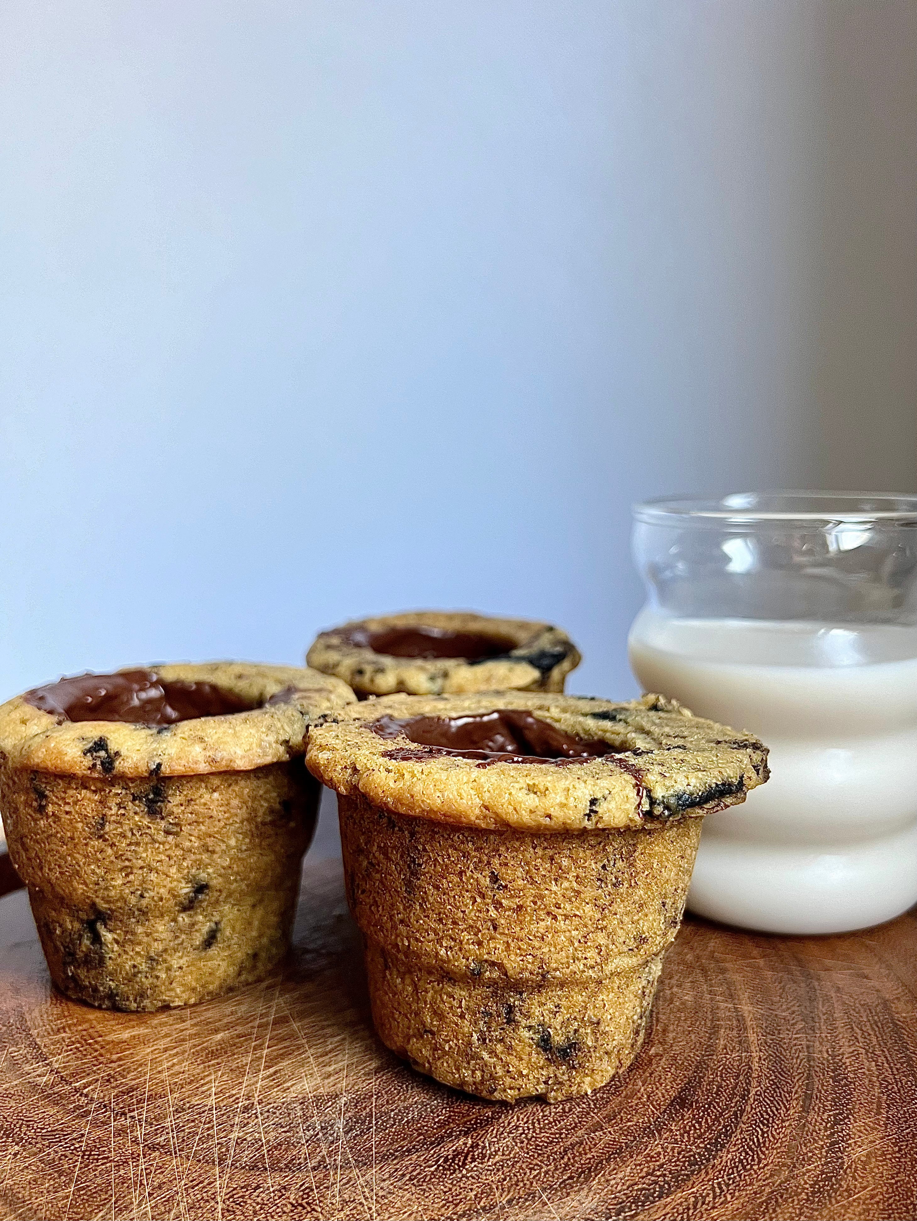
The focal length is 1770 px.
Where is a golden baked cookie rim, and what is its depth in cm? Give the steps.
Location: (545, 786)
Edge pixels: (307, 761), (765, 768)
Size in pixels = √((765 - 307)² + (768 - 761)²) = 458 px
True size ≈ 7.1 cm
Depth = focal length · true size / size in pixels = 1770 · 7.1 / 458 = 27.4 cm
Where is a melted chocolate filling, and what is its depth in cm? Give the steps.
Location: (490, 738)
Edge pixels: (368, 725), (617, 752)
Size in pixels = √((617 - 368)² + (752 - 725)²) = 250 px
True size ≈ 4.4 cm
Depth = focal length · true size / size in pixels = 1770 · 4.4 / 250 = 31.2 cm
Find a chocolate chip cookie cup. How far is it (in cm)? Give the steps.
Location: (523, 872)
Edge pixels: (449, 1085), (581, 700)
Size in pixels = √((581 - 449)² + (1085 - 700)²) = 407 px
True size ≈ 6.5 cm
Depth = focal length · true size / size in pixels = 1770 · 6.5 / 407 = 28.3 cm
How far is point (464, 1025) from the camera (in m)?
0.286
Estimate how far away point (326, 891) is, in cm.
37.5
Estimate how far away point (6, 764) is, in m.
0.308
